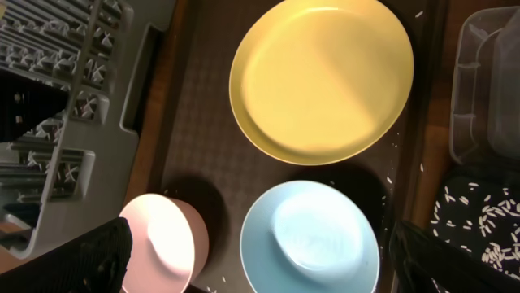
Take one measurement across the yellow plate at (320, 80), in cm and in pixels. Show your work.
Real size ≈ 18.4 cm
Opposite edges: (230, 82), (411, 82)
Size in pixels = 411 - 230 = 181 px
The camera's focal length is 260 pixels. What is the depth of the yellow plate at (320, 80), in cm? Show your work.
Depth = focal length * real size / size in pixels = 260 * 18.4 / 181 = 26.4 cm
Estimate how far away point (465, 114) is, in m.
0.229
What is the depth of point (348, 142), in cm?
26.1
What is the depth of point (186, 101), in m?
0.350
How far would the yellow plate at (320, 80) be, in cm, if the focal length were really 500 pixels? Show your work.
Depth = focal length * real size / size in pixels = 500 * 18.4 / 181 = 50.8 cm
